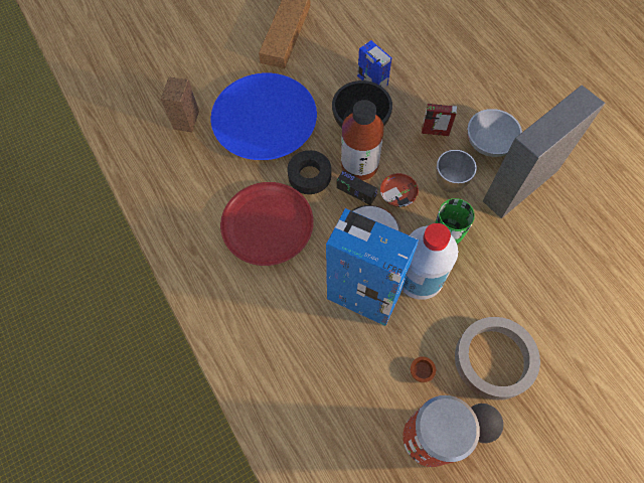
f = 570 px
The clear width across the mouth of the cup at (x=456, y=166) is 2 inches.
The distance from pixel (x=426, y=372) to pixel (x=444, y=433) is 6 inches.
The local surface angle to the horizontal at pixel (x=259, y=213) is 0°.
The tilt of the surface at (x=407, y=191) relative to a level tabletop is 0°.
